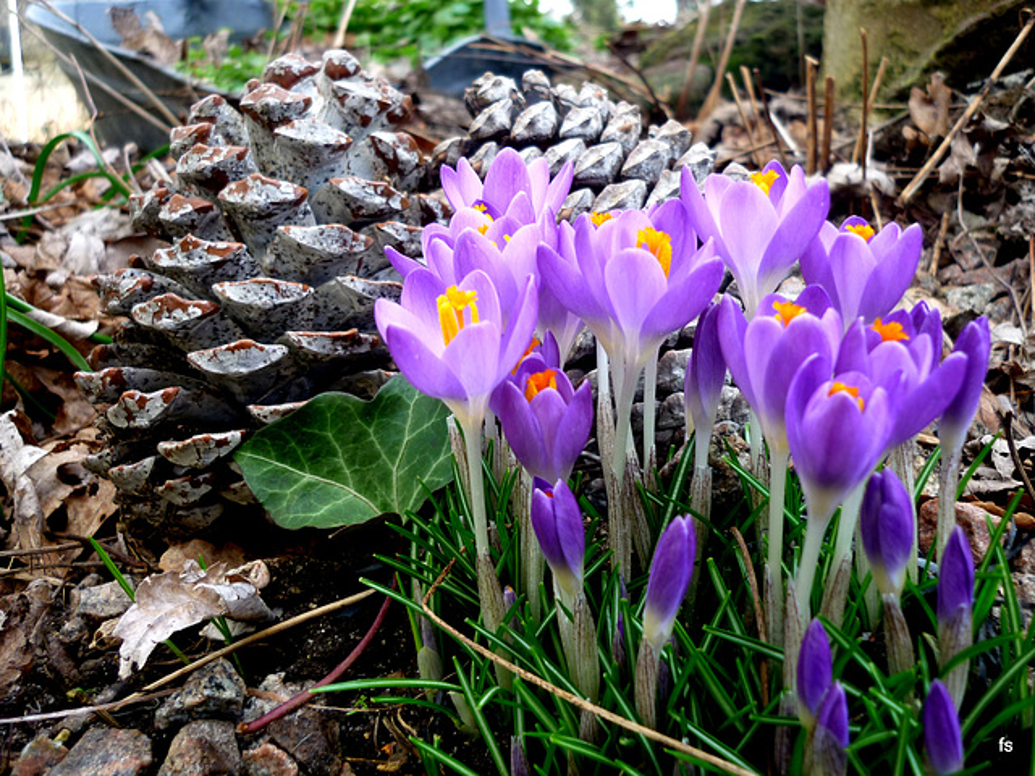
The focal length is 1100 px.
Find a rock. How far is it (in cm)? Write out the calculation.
Pixel: (204, 697)
Edges: (156, 721), (241, 679)
Size in pixels = sqrt((241 - 156)^2 + (721 - 679)^2) = 95 px
Actual size: about 2.4 cm
Depth = focal length * actual size / size in pixels = 1100 * 2.4 / 95 = 27.8 cm
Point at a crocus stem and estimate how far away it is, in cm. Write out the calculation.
Pixel: (777, 527)
Edges: (775, 634), (778, 445)
Size in pixels = sqrt((778 - 775)^2 + (634 - 445)^2) = 189 px
Actual size: about 3.7 cm
Depth = focal length * actual size / size in pixels = 1100 * 3.7 / 189 = 21.5 cm
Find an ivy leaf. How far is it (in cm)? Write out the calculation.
Pixel: (350, 458)
Edges: (248, 484), (447, 434)
Size in pixels = sqrt((447 - 248)^2 + (484 - 434)^2) = 205 px
Actual size: about 5.7 cm
Depth = focal length * actual size / size in pixels = 1100 * 5.7 / 205 = 30.6 cm
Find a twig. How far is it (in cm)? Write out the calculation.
Pixel: (261, 639)
Edges: (141, 691), (371, 590)
Size in pixels = sqrt((371 - 141)^2 + (691 - 590)^2) = 251 px
Actual size: about 6.6 cm
Depth = focal length * actual size / size in pixels = 1100 * 6.6 / 251 = 28.9 cm
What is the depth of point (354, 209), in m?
0.318
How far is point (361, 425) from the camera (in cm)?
30.6
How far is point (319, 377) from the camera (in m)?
0.326
